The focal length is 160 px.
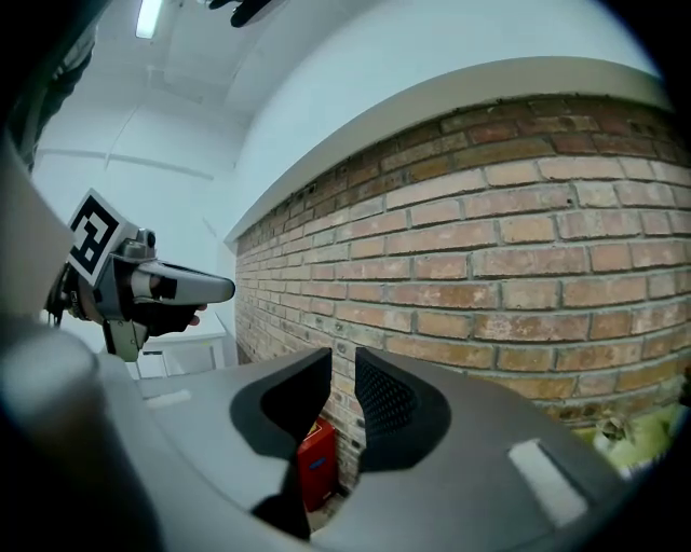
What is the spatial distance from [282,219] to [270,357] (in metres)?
0.750

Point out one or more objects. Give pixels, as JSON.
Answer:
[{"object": "red box", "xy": [316, 464]}]

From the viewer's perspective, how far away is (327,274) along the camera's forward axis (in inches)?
20.75

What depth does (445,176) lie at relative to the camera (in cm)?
30.2

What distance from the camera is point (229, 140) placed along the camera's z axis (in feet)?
4.418

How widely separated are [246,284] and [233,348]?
0.800 meters

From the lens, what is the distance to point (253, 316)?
3.265 feet

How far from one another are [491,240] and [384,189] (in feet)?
0.933

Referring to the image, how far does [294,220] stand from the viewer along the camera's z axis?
699 mm

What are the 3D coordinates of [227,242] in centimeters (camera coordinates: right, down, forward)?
(-115.5, -26.6, 136.8)

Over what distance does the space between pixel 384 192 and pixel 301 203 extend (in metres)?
0.408

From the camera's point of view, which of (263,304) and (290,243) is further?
(263,304)

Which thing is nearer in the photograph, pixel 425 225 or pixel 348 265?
pixel 425 225

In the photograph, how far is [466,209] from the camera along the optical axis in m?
0.275

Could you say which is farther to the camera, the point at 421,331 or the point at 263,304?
the point at 263,304

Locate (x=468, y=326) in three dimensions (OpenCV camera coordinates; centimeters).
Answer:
(23.3, 10.9, 26.1)

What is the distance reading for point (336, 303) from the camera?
0.496 m

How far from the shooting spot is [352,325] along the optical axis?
44.5cm
